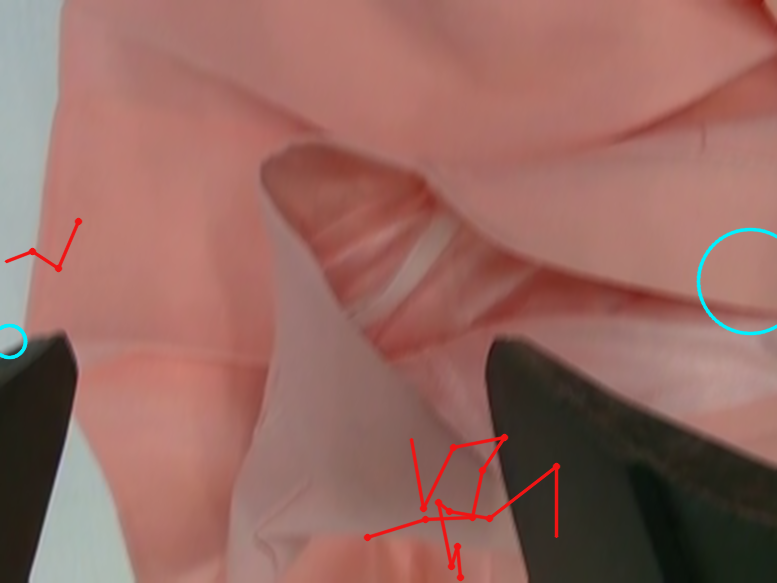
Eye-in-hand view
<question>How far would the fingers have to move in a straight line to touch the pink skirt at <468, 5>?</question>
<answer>15.3 cm</answer>
